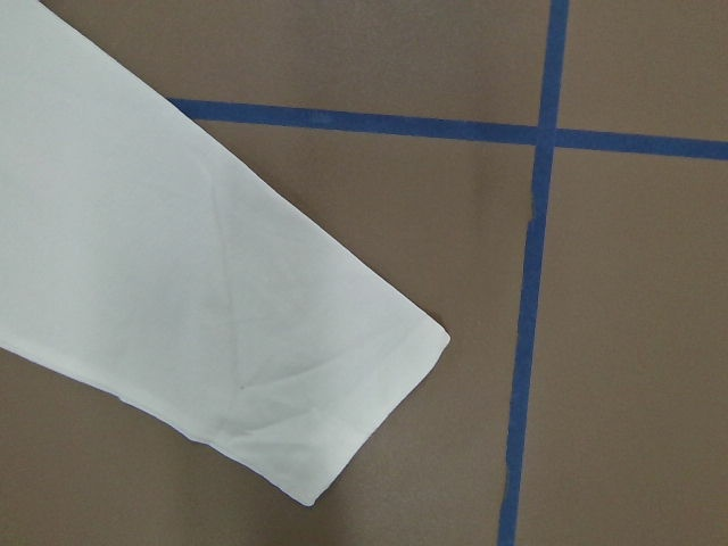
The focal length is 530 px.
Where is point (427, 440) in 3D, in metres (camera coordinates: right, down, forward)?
(0.035, 0.095, 0.295)

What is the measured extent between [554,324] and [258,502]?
7.61 inches

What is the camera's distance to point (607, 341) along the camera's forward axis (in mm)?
292

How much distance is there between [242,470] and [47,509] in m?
0.112

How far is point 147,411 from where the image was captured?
28.8cm

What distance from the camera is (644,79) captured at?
28.2cm

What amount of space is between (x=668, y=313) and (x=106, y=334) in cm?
30.8

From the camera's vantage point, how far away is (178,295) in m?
0.284

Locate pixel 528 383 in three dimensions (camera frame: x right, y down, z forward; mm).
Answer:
(91, 63, 293)

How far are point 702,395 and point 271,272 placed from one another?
0.821 ft

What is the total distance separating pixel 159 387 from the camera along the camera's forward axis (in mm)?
287

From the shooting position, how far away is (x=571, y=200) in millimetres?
286

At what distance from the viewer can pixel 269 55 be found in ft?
0.914

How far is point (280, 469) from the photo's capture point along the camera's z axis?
0.291m

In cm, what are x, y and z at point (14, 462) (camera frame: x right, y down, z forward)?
(-19.6, 10.7, 29.3)

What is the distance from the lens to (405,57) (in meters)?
0.279

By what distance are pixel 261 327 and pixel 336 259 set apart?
55 mm

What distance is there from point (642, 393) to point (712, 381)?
4.1 cm
